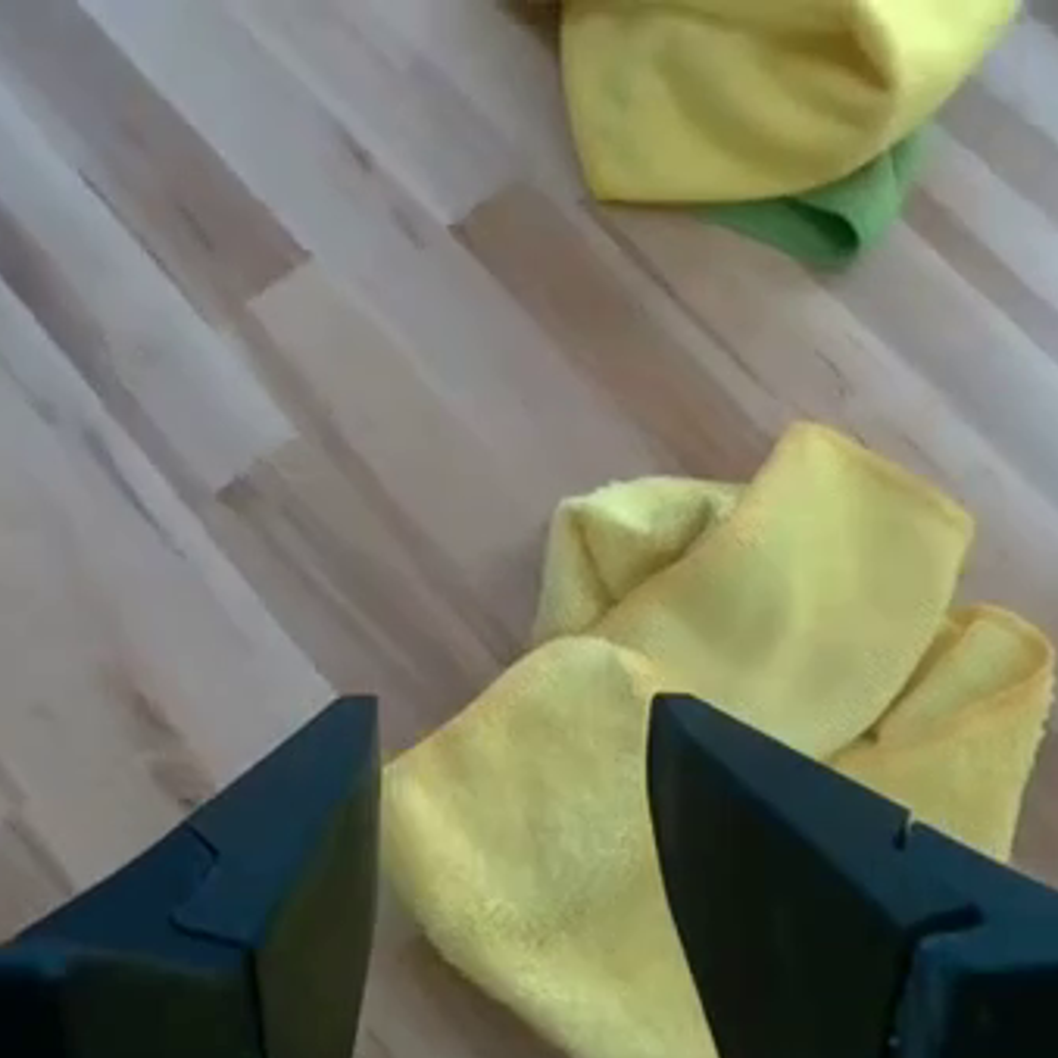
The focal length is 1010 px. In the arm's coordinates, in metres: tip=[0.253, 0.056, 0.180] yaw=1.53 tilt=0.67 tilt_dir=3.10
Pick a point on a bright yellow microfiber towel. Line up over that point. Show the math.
Bright yellow microfiber towel: at (750, 594)
Where the gripper would land: (477, 828)
Error right in the picture ≈ 0.079 m
Error up in the picture ≈ 0.065 m
Picture right, in the arm's axes = (cos(yaw), sin(yaw)) = (cos(1.53), sin(1.53)) = (0.041, 0.999)
Picture up, in the arm's axes = (-sin(yaw), cos(yaw)) = (-0.999, 0.041)
Move = error right × picture right + error up × picture up = 0.079 × (0.041, 0.999) + 0.065 × (-0.999, 0.041) = (-0.062, 0.082) m
Goal = tip + move = (0.253, 0.056) + (-0.062, 0.082) = (0.191, 0.138) m
Distance to move = √((-0.062)² + 0.082²) = 0.103 m
Already lined up (within 0.02 m)? 0.103 ≥ 0.02, so no
